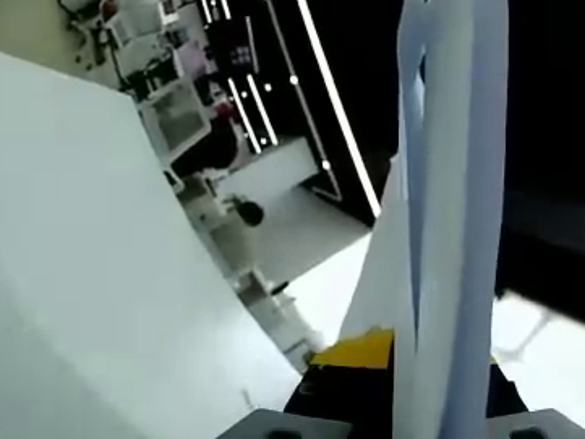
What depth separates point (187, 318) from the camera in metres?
0.431

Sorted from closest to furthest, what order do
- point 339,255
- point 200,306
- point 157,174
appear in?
point 200,306 < point 157,174 < point 339,255

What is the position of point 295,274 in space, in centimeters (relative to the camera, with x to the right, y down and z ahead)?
(2.7, 81.8, 509.4)

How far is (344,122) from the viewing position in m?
4.206

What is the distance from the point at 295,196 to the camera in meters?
7.928

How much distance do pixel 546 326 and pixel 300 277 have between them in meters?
3.353

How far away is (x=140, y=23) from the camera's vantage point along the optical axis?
9.010 ft

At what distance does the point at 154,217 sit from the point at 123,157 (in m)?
0.112

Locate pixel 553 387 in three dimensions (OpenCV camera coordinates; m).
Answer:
(1.896, 1.471, 1.895)

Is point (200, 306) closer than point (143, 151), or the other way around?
point (200, 306)

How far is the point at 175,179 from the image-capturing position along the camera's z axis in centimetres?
210.0

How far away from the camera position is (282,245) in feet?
19.953

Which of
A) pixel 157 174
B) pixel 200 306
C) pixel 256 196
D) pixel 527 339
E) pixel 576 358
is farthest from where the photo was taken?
pixel 256 196

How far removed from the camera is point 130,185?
0.485 metres

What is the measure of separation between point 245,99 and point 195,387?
7657 millimetres

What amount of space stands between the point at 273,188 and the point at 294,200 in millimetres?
1610

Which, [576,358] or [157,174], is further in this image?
[576,358]

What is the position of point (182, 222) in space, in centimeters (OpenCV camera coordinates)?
(-27.5, 1.4, 81.4)

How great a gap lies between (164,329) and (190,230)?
56.3cm

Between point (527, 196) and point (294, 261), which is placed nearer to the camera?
point (527, 196)

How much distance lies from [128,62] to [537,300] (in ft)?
15.797

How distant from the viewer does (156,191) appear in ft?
2.192

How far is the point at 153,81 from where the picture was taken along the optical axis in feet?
11.096
